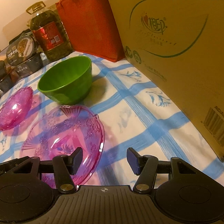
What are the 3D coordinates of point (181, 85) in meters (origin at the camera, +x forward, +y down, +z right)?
(0.199, -0.047, 0.120)

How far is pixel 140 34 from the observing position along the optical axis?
23.5cm

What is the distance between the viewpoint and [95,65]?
0.419 metres

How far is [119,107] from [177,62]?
14.9 cm

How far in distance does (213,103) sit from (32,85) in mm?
600

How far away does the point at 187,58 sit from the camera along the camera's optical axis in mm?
149

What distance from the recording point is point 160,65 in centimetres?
23.3

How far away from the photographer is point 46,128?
26.9 centimetres

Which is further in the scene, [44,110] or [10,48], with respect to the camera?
[10,48]

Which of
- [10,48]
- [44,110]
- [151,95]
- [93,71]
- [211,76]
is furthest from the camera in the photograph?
[10,48]

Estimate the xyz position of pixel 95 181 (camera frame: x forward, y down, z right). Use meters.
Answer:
(0.187, 0.111, -0.025)

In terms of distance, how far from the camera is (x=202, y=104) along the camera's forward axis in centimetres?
16.2

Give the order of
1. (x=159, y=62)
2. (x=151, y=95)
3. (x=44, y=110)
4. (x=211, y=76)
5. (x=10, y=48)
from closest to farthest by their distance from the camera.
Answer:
(x=211, y=76) < (x=159, y=62) < (x=151, y=95) < (x=44, y=110) < (x=10, y=48)

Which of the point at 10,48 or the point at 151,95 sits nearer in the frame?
the point at 151,95

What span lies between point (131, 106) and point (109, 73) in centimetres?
14.3

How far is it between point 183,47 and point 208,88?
0.066 m

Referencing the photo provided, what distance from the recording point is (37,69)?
0.559 metres

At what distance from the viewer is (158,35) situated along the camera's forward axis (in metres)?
0.180

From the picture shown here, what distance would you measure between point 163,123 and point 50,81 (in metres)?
0.306

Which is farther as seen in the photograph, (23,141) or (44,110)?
(44,110)

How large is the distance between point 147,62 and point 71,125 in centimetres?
22.5

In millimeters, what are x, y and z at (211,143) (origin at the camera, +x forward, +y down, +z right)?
(166, 50, 171)

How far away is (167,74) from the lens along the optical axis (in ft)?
0.738
